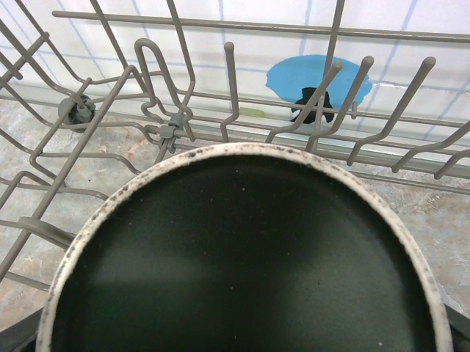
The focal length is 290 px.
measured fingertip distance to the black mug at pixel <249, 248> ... 3.5 centimeters
